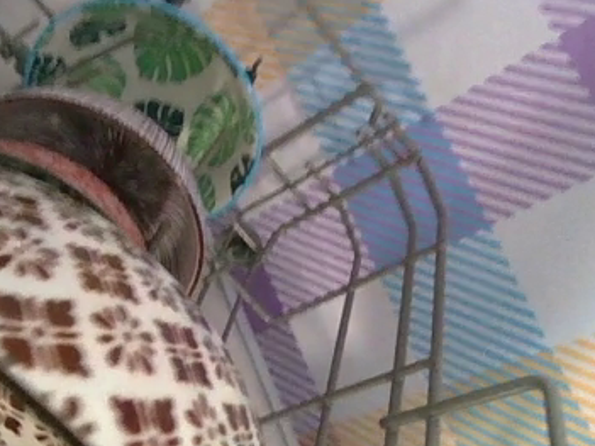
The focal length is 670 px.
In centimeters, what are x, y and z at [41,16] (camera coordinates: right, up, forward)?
(-17.2, 13.9, 43.9)

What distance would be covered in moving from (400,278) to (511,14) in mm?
189

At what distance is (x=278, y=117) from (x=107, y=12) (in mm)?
233

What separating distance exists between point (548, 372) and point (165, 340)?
16.64 inches

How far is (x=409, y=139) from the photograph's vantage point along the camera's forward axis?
47.7cm

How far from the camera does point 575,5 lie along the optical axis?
1.384 feet

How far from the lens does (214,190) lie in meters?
0.330

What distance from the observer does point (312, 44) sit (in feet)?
1.678

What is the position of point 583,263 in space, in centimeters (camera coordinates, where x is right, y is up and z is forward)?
(17.7, -2.6, 42.6)

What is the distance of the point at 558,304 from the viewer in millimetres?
434

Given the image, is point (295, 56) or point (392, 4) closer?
point (392, 4)

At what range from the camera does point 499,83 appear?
0.446m

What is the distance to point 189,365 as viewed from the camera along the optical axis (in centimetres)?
6.5

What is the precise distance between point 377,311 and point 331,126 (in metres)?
0.142

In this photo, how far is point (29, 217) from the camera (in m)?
0.064

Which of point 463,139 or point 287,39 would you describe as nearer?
point 463,139

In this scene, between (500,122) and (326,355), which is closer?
(500,122)

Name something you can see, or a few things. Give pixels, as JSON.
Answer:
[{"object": "green-leaf bowl", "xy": [160, 70]}, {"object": "dark bowl", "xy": [100, 172]}]
